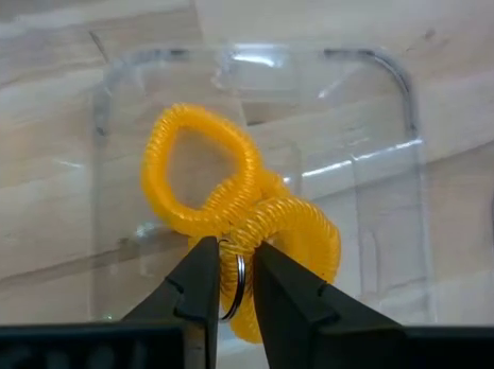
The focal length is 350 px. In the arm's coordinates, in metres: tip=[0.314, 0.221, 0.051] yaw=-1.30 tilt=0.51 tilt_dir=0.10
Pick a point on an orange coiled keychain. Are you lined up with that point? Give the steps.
Orange coiled keychain: at (251, 212)
Spot straight below the gripper: (239, 254)
Error right in the image ≈ 0.004 m
Error up in the image ≈ 0.013 m
Image right, in the arm's axes = (cos(yaw), sin(yaw)) = (cos(-1.30), sin(-1.30)) = (0.267, -0.964)
Image up, in the arm's axes = (-sin(yaw), cos(yaw)) = (0.964, 0.267)
Move = error right · image right + error up · image up = 0.004 · (0.267, -0.964) + 0.013 · (0.964, 0.267) = (0.014, 0.000) m
New position = tip + move = (0.314, 0.221) + (0.014, 0.000) = (0.328, 0.221) m
Length of the move = √(0.014² + 0.000²) = 0.014 m
Lined up (within 0.02 m)? 0.014 < 0.02, so yes
